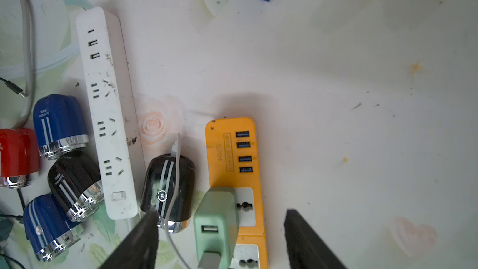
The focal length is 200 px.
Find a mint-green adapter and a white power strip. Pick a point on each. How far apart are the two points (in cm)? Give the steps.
Mint-green adapter: pixel (216, 214), depth ≈ 14.7 cm
White power strip: pixel (106, 111), depth ≈ 22.7 cm
Difference across the image ≈ 14.6 cm
Depth difference = 22.7 − 14.7 = 8.0 cm
Total distance = √(difference across the image² + depth difference²) = √(14.6² + 8.0²) = 16.6 cm
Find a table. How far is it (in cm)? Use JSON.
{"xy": [341, 74], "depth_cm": 20.1}
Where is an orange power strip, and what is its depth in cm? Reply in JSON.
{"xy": [228, 153], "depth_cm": 19.4}
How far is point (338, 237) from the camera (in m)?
0.20
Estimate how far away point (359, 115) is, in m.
0.20
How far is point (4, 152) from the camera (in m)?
0.25
